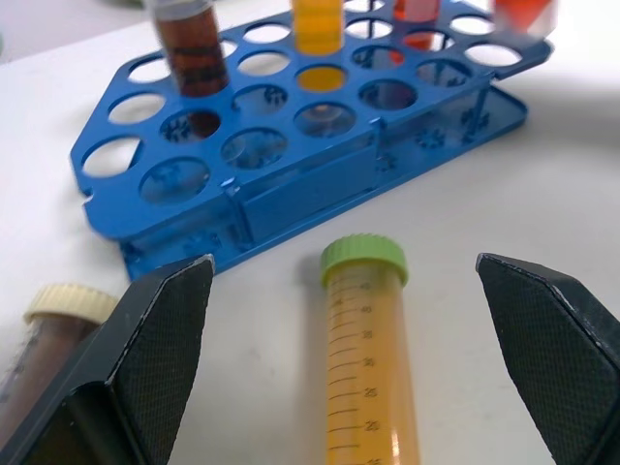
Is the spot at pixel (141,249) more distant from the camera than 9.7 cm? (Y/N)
Y.
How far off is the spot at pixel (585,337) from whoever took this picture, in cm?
6.2 cm.
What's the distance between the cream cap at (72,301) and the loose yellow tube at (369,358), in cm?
10.8 cm.
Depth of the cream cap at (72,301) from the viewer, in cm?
13.9 cm.
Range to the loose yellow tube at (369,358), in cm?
12.3 cm.
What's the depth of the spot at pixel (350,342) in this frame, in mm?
128 mm.
